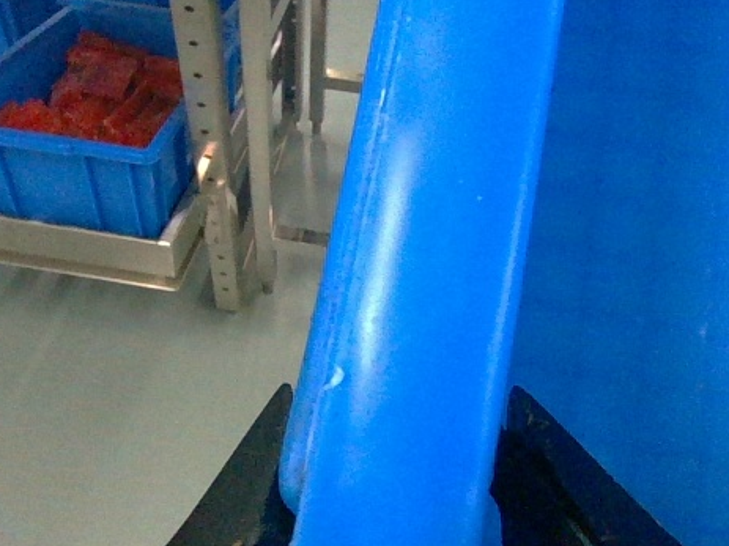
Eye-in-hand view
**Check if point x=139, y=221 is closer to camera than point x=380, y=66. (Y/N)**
N.

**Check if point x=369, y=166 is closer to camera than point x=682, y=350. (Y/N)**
Y.

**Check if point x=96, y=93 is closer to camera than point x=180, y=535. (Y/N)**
N.

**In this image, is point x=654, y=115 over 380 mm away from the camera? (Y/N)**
N.

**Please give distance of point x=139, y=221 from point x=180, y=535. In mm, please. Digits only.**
955

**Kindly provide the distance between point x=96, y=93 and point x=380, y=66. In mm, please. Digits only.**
1187

